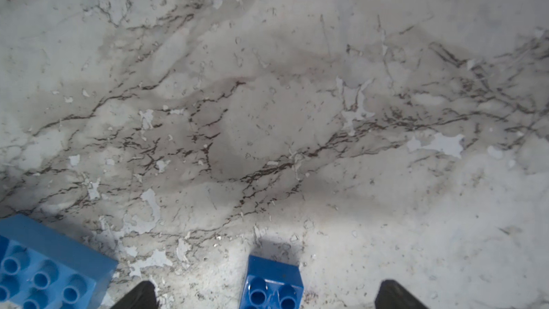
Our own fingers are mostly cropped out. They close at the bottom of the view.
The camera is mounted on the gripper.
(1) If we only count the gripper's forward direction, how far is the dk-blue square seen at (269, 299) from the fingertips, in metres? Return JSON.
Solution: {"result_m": 0.018}
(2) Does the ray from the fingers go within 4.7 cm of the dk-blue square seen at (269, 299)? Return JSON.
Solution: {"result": true}
